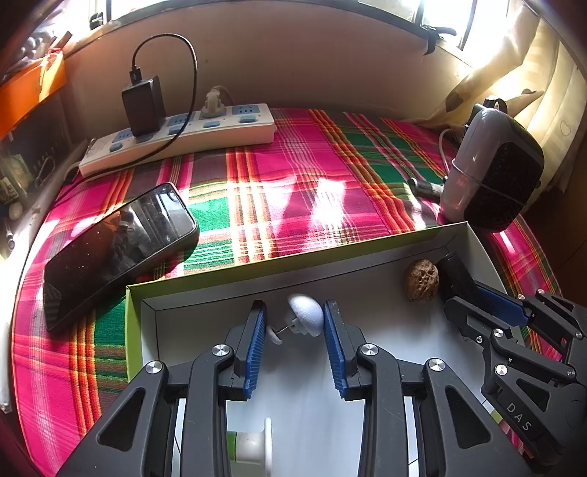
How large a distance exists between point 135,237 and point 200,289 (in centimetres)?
7.8

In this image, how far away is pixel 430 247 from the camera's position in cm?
15.7

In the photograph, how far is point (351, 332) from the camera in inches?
3.51

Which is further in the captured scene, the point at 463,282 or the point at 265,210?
the point at 265,210

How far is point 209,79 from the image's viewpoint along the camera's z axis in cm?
27.2

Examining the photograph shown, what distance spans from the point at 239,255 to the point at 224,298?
0.03 m

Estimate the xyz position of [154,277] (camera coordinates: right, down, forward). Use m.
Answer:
(-0.095, 0.019, 0.133)

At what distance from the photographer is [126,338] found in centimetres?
7.6

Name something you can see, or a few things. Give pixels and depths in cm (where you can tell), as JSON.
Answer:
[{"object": "dark phone", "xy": [117, 246], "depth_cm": 13.1}, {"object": "small white knob", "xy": [305, 314], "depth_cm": 10.4}, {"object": "white-and-green spool", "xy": [251, 446]}, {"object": "brown walnut", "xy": [422, 281], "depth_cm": 12.5}, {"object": "black charger", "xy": [176, 136], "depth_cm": 19.3}]

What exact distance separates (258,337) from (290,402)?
0.154 feet

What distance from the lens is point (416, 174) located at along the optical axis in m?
0.24

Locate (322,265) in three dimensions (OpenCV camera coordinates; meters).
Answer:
(0.017, 0.009, 0.128)

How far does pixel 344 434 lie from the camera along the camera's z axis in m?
0.09

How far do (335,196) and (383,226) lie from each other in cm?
5.0

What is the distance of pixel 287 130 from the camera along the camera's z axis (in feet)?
0.86

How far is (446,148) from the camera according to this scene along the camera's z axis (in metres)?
0.32

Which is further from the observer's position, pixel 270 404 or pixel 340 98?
pixel 340 98
